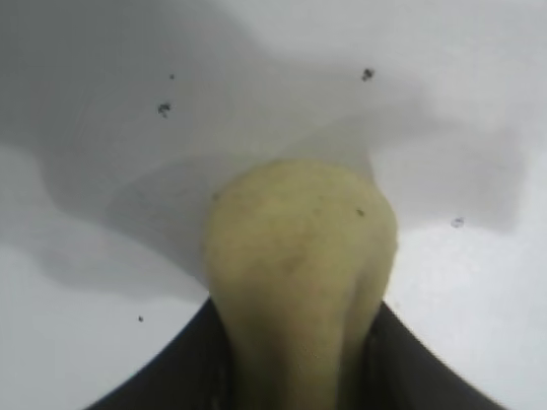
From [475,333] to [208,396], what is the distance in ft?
0.30

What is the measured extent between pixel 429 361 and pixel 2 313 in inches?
4.47

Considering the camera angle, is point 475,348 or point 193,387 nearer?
point 193,387

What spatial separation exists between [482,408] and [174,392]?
0.04 meters

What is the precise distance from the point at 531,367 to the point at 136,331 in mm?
109

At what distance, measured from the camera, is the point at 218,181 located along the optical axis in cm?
12.3

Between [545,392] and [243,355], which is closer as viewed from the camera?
[243,355]

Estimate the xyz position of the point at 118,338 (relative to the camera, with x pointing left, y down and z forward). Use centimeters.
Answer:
(4.2, 3.6, 14.6)

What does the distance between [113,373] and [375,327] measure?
8.8 cm

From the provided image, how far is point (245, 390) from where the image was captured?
0.10 meters

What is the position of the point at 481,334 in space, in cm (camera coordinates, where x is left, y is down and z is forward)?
(-5.6, 3.5, 14.1)

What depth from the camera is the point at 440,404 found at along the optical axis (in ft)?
0.24

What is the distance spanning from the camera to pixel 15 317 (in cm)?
14.4

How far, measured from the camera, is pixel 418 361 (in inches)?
3.34

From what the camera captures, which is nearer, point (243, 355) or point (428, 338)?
point (243, 355)

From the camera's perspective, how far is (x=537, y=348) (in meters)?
0.14

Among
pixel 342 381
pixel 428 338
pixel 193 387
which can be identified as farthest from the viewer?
pixel 428 338

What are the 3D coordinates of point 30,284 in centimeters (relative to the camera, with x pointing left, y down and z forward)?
(6.3, 2.0, 13.9)

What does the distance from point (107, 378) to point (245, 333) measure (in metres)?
0.07

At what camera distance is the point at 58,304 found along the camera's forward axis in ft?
0.47

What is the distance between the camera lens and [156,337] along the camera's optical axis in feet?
0.47

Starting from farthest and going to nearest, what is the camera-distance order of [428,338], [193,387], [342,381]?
[428,338] → [342,381] → [193,387]

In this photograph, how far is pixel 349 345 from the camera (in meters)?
0.10
